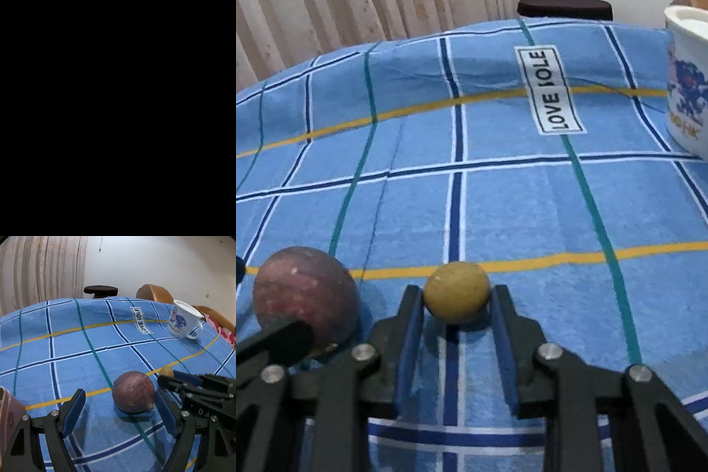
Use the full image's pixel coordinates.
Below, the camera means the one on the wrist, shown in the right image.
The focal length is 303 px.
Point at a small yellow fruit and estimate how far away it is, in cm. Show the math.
Location: (457, 293)
Opposite edges: (435, 317), (479, 265)
Span in the image = √((479 - 435)² + (317 - 265)²) = 68 px
True span ≈ 2.7 cm
Distance from the camera = focal length · true span / span in the image = 303 · 2.7 / 68 = 12.0 cm
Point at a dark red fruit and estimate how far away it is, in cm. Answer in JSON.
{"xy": [305, 296], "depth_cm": 10.4}
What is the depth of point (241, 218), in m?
0.217
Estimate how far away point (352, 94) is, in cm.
26.2
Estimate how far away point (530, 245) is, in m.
0.146
